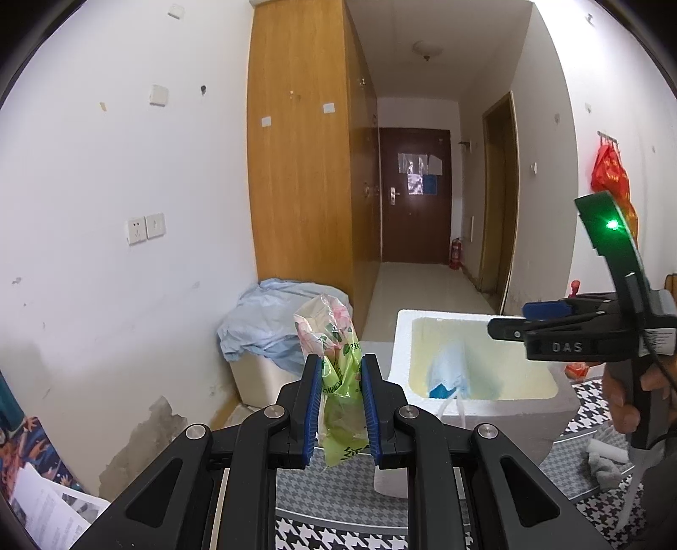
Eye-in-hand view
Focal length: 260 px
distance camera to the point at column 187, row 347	38 in.
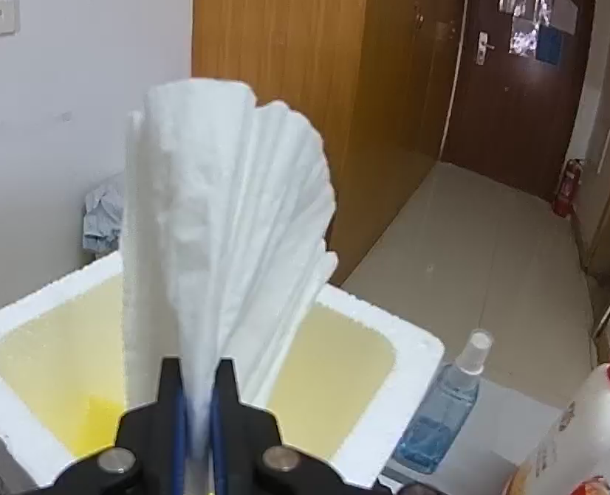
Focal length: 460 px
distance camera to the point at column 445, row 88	120 in.
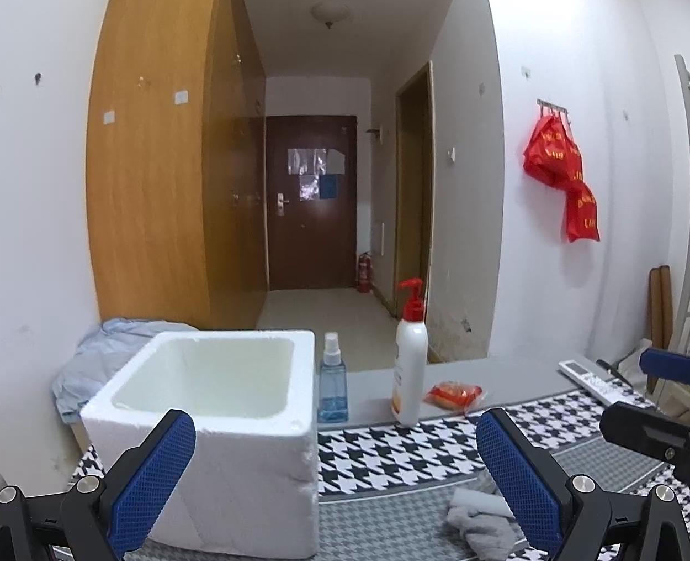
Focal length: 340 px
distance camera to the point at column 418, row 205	111 in.
